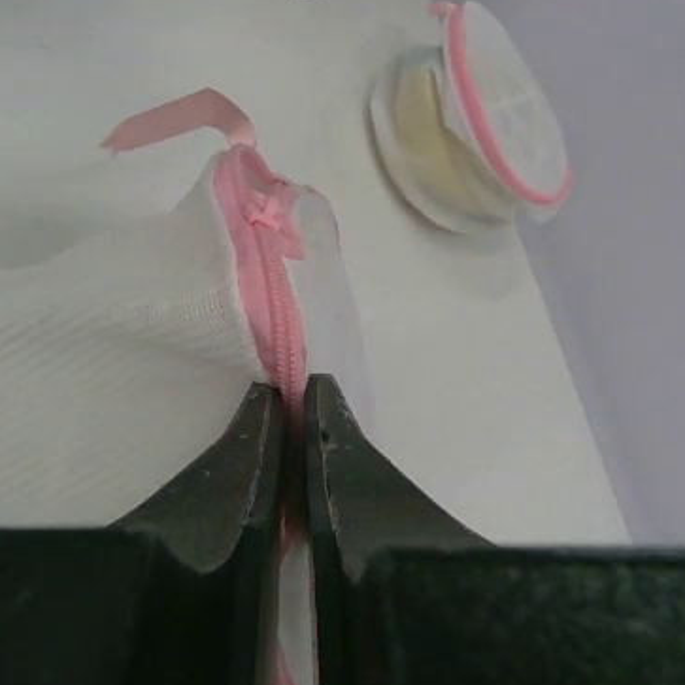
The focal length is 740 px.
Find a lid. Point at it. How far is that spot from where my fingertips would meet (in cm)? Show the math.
Where the fingertips would meet: pixel (296, 397), depth ~ 14.9 cm
Lid: pixel (501, 100), depth ~ 50.9 cm
Ahead = object depth - fingertip depth = 50.9 - 14.9 = 36.0 cm
Right of the fingertips ~ 13.2 cm
Down from the fingertips ~ -15.5 cm
Total distance = sqrt(ahead**2 + right**2 + down**2) = sqrt(36.0**2 + 13.2**2 + (-15.5)**2) = 41.4 cm
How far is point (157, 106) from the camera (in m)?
0.436
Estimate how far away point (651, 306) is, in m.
0.631
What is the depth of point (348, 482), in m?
0.095
